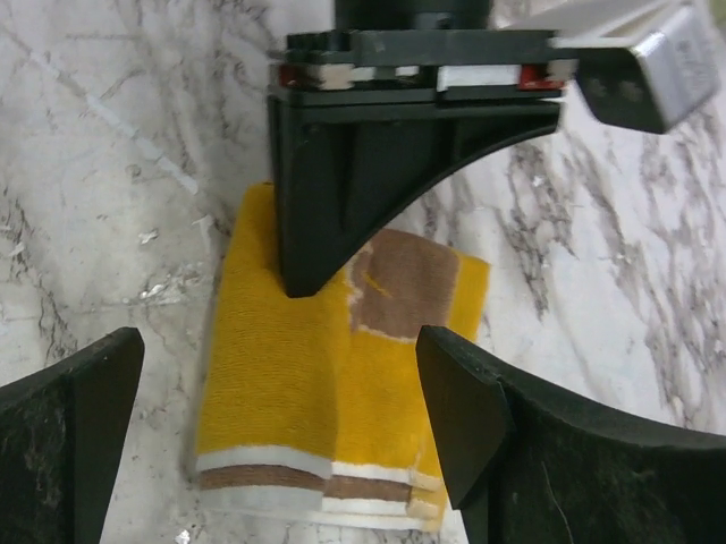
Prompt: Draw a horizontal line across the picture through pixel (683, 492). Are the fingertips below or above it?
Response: In the picture, the fingertips are above pixel (683, 492).

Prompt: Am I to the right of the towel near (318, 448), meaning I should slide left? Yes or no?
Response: No.

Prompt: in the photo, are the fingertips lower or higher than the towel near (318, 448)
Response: In the photo, the fingertips appear higher than the towel near (318, 448).

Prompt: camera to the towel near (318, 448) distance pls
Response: About 0.177 m from the camera.

